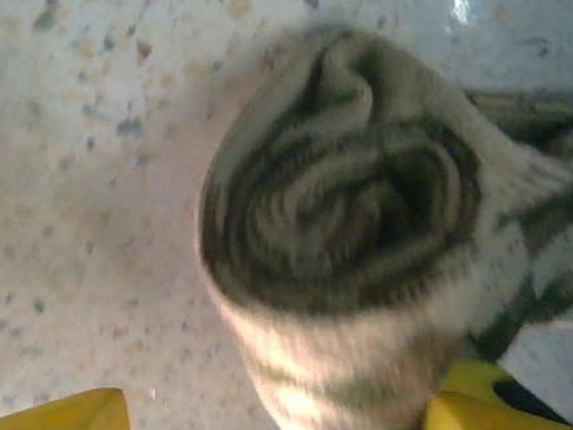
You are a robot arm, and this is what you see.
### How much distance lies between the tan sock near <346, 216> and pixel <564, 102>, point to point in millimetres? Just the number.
64

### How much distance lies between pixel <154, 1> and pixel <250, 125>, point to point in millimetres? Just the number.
25

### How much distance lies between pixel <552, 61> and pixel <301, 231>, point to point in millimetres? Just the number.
65

